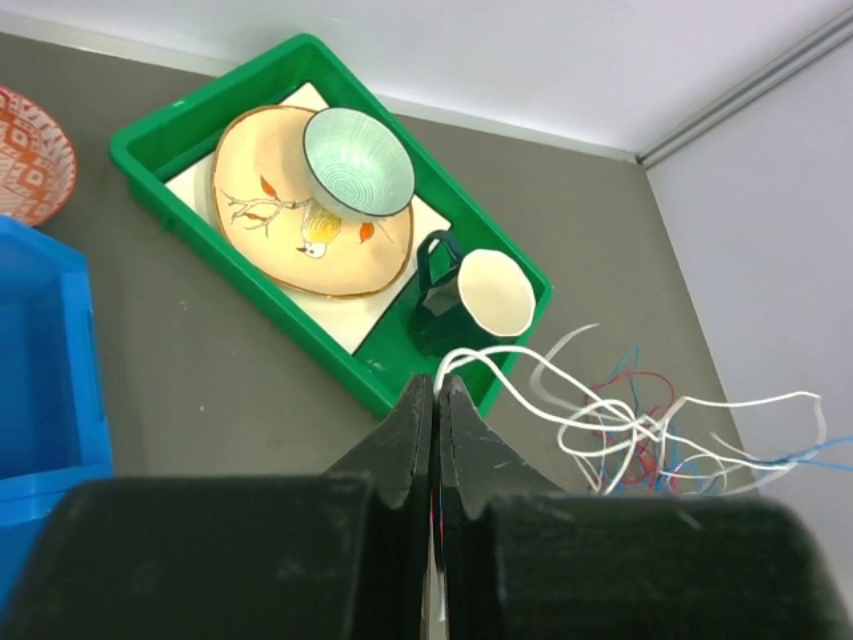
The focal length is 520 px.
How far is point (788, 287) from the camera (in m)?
0.769
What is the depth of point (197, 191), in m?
0.436
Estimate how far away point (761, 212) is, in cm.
79.5
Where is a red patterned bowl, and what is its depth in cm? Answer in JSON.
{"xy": [27, 152], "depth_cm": 37.8}
